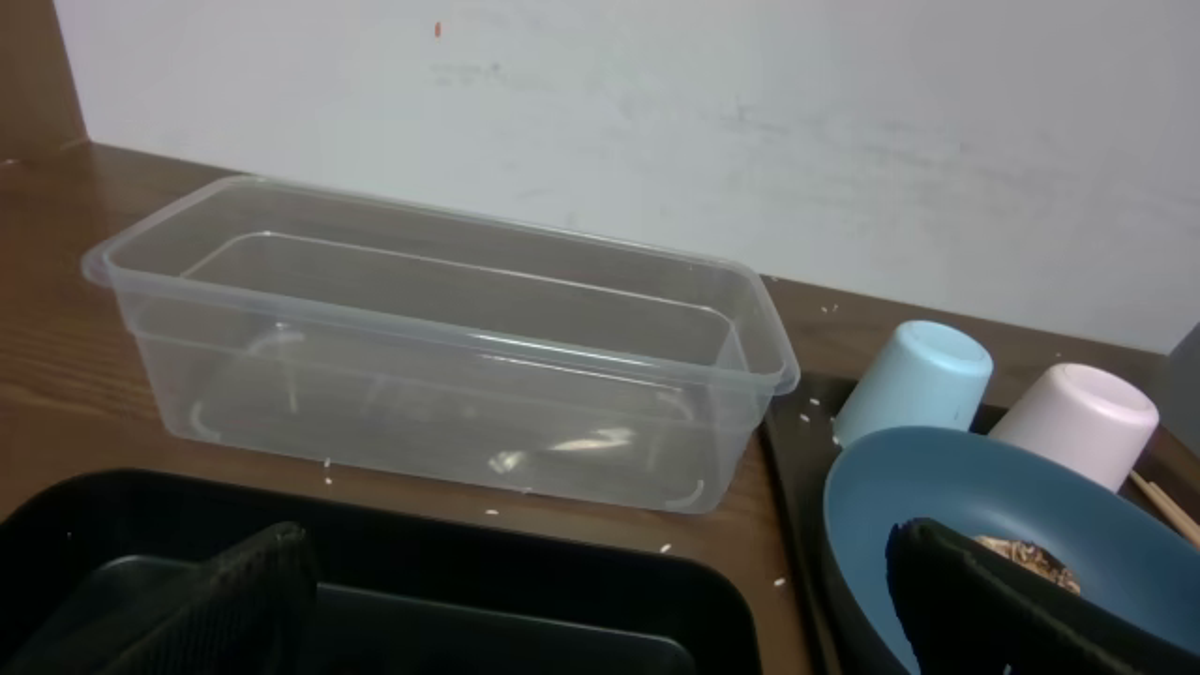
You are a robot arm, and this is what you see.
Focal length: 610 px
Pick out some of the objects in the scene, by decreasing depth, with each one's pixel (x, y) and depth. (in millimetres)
1. dark rectangular tray: [797, 435], 393 mm
2. light blue cup: [927, 374], 344 mm
3. pink cup: [1092, 422], 331 mm
4. blue bowl: [1125, 563], 304 mm
5. clear plastic container: [267, 315], 254 mm
6. black plastic tray: [396, 593], 253 mm

